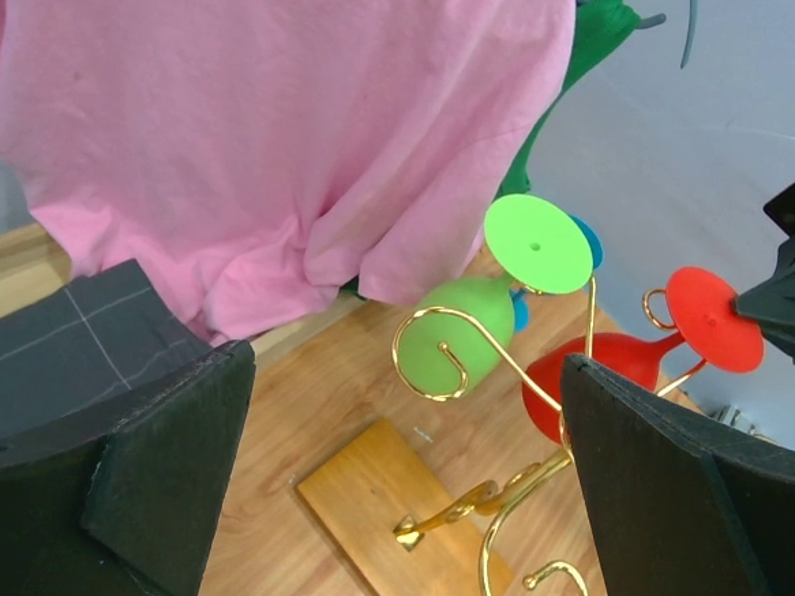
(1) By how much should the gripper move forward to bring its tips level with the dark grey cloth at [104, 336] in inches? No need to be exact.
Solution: around 8 inches
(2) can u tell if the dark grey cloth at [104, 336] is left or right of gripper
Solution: left
